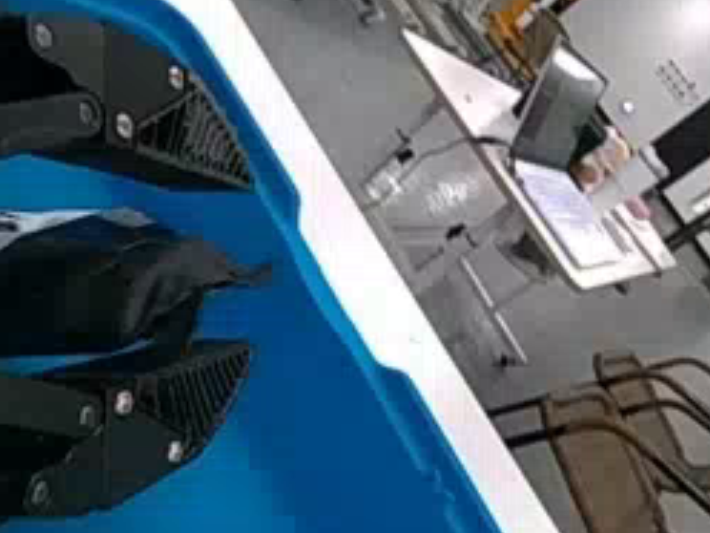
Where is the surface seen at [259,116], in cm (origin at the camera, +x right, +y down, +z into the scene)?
(-6.7, -10.9, 46.4)

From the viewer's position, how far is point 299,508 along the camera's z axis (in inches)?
10.64

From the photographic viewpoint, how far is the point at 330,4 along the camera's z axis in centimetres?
330.8

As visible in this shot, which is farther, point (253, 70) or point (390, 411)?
point (253, 70)

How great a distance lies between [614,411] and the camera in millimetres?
1505

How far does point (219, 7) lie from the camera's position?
0.524 meters

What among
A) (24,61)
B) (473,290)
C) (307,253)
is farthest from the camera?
(473,290)

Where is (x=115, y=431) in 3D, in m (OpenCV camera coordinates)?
(-0.043, 0.031, 0.123)

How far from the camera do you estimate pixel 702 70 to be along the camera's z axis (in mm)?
7120

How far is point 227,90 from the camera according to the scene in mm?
298

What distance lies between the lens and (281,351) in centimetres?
27.6

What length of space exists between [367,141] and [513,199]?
5.471ft

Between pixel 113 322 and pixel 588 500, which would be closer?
pixel 113 322

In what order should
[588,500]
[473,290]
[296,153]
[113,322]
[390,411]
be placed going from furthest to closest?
[473,290] → [588,500] → [296,153] → [390,411] → [113,322]

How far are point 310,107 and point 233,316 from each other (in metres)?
2.265

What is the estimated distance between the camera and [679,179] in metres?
7.819

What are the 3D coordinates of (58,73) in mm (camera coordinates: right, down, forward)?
(-53, -35, 123)

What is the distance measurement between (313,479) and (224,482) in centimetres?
3.7

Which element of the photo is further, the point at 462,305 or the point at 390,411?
the point at 462,305

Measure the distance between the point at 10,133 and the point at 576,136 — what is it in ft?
4.457

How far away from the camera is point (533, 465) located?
6.489 ft

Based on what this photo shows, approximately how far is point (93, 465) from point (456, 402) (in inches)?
13.02

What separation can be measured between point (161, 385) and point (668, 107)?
8.595 meters
